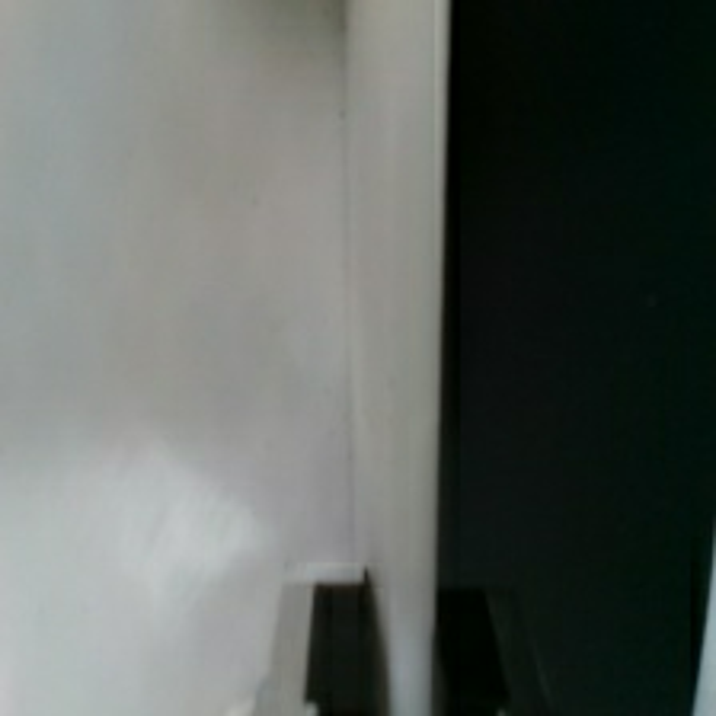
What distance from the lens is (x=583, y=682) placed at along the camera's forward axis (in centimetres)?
12.6

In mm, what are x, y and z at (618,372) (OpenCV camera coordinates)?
(56, 2, 111)

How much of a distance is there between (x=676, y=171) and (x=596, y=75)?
2.4 centimetres

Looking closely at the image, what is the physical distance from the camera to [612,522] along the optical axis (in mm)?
119

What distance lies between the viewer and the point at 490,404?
10.5 cm

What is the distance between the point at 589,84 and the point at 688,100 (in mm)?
24

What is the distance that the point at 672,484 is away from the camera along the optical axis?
0.397ft

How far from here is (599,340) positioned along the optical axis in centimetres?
10.8

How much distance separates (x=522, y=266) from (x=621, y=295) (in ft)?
0.079

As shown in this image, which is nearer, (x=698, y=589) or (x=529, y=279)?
(x=529, y=279)

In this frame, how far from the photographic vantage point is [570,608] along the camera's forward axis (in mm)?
121

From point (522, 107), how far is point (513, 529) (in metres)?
0.051

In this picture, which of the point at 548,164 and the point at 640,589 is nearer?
the point at 548,164

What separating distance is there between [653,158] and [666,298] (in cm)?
1.9

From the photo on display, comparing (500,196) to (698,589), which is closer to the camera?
(500,196)

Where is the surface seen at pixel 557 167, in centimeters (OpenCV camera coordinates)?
(3.8, -2.0, 9.8)

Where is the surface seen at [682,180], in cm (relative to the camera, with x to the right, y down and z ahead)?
(6.7, -2.0, 10.6)

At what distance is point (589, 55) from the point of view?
0.095 m

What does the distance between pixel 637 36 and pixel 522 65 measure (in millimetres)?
24

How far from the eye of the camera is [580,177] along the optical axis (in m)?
0.099

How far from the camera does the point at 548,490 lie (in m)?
0.113
